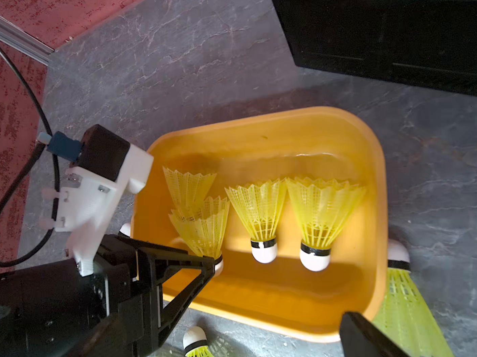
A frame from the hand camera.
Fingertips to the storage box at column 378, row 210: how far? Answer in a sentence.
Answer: From the fingertips, the distance to the storage box at column 378, row 210 comes to 12.0 centimeters.
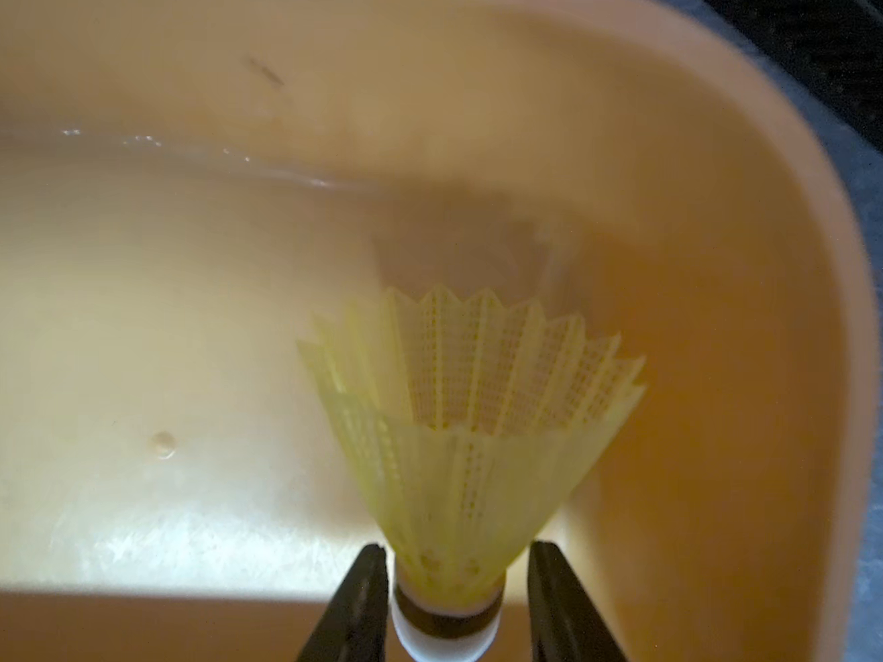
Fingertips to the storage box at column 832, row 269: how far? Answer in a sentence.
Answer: From the fingertips, the distance to the storage box at column 832, row 269 comes to 8.3 centimeters.
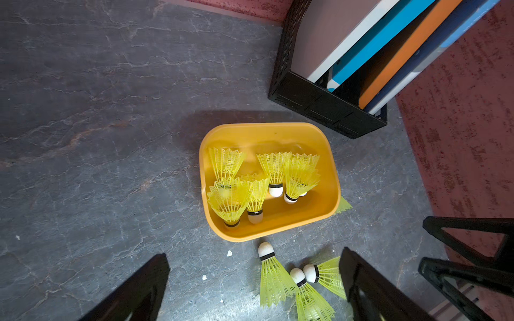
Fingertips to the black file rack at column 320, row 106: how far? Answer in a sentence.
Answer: From the fingertips, the distance to the black file rack at column 320, row 106 comes to 36.1 centimeters.
